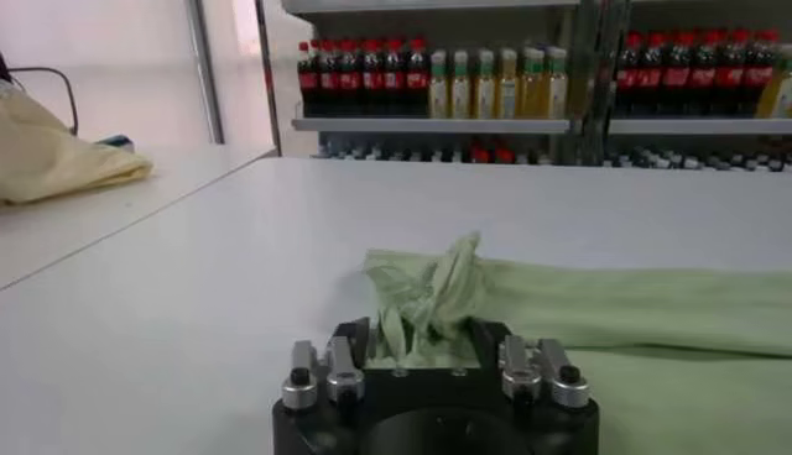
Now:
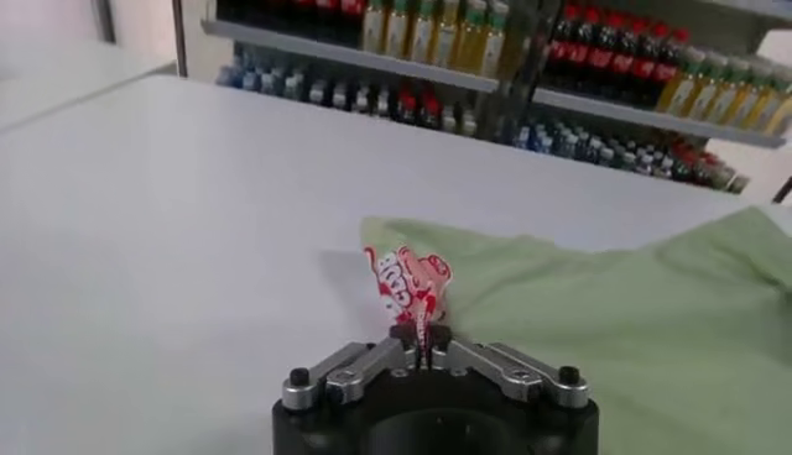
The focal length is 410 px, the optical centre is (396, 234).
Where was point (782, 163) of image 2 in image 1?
out of view
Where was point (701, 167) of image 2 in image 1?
out of view
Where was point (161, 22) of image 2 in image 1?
[260, 132]
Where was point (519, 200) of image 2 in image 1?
[603, 211]
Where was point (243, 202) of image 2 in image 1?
[339, 239]
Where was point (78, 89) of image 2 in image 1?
[206, 177]
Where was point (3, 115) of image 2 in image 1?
[158, 202]
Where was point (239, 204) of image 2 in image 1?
[336, 241]
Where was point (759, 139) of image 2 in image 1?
out of view
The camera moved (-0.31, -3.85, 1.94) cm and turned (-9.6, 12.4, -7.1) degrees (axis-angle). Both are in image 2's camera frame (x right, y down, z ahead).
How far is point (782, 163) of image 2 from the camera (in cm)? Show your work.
Match in image 1: out of view, so can't triangulate
Depth ≈ 156.6 cm
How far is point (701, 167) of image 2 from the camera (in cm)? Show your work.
Match in image 1: out of view, so can't triangulate
Depth ≈ 139.9 cm
